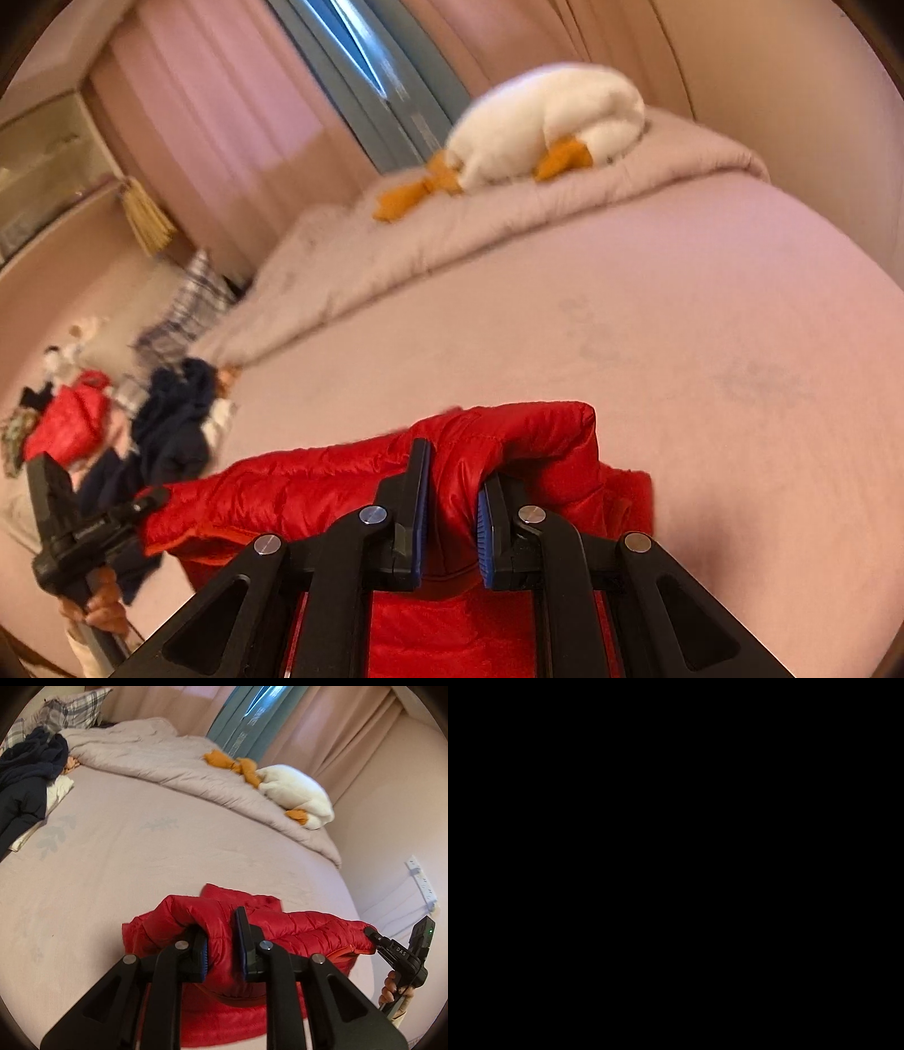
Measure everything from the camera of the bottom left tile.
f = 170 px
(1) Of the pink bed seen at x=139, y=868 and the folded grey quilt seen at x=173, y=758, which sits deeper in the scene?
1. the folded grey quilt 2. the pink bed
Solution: 1
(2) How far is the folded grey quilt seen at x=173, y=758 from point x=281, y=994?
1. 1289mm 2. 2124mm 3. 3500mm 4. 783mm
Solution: 4
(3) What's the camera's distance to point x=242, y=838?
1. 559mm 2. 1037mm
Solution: 1
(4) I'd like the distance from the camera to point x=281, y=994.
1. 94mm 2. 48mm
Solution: 2
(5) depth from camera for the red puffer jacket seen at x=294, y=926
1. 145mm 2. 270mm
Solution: 1
